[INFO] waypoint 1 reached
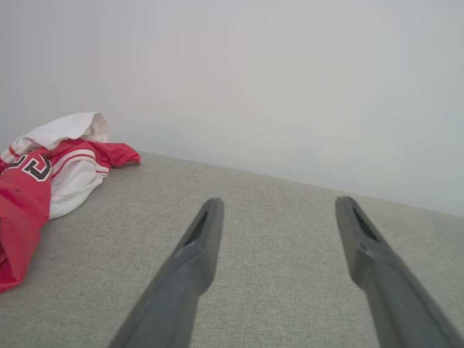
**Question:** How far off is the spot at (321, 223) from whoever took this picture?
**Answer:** roughly 32.2 centimetres

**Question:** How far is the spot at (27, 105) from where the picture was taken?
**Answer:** roughly 57.3 centimetres

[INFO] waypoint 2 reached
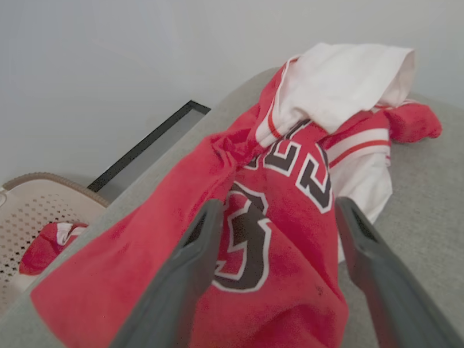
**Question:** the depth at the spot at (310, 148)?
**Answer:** roughly 16.8 centimetres

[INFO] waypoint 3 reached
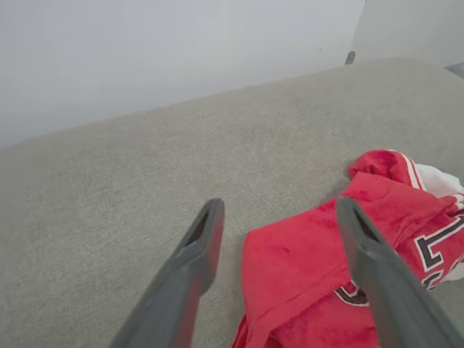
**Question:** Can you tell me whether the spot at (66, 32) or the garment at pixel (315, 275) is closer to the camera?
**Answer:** the garment at pixel (315, 275)

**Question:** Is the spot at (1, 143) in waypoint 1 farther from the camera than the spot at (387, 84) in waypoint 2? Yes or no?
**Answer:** yes

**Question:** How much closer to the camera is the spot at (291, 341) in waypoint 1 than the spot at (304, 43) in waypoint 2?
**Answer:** 19.5 centimetres

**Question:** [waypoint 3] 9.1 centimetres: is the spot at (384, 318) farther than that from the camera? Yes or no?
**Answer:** no

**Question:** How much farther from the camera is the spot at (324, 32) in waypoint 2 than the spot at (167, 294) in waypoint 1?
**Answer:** 30.6 centimetres

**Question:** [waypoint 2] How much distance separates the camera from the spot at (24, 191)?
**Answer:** roughly 50.3 centimetres

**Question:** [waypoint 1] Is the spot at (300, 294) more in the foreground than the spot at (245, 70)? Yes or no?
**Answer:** yes

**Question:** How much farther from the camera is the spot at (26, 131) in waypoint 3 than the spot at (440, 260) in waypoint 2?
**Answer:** 33.2 centimetres

